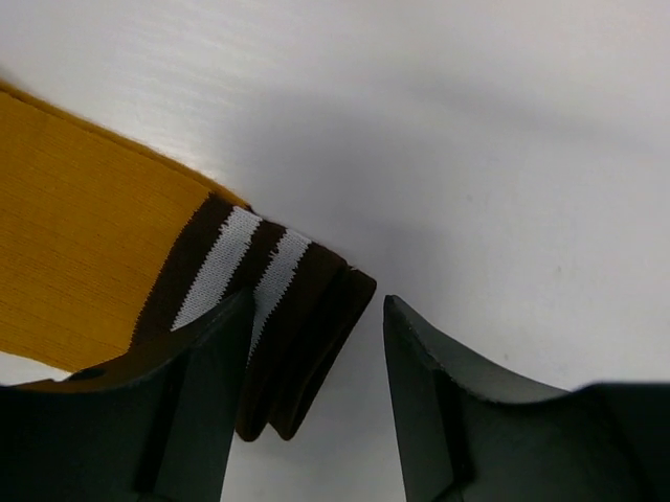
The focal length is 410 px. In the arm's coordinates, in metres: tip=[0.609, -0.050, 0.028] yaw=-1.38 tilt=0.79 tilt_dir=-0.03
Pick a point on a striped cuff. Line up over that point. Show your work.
Striped cuff: pixel (298, 303)
Where the gripper would land: (317, 302)
Error right in the picture ≈ -0.006 m
Error up in the picture ≈ 0.000 m
Picture right, in the arm's axes = (cos(yaw), sin(yaw)) = (cos(-1.38), sin(-1.38)) = (0.190, -0.982)
Picture up, in the arm's axes = (-sin(yaw), cos(yaw)) = (0.982, 0.190)
Move = error right × picture right + error up × picture up = -0.006 × (0.190, -0.982) + 0.000 × (0.982, 0.190) = (-0.001, 0.006) m
Target = tip + move = (0.609, -0.050) + (-0.001, 0.006) = (0.608, -0.044) m
Length of the move = √((-0.001)² + 0.006²) = 0.006 m
Already lined up (within 0.02 m)? 0.006 < 0.02, so yes
